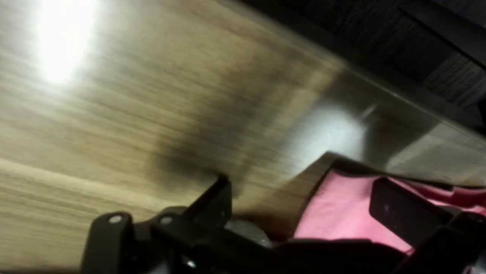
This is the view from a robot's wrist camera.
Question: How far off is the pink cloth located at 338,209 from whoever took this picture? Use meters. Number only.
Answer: 0.167

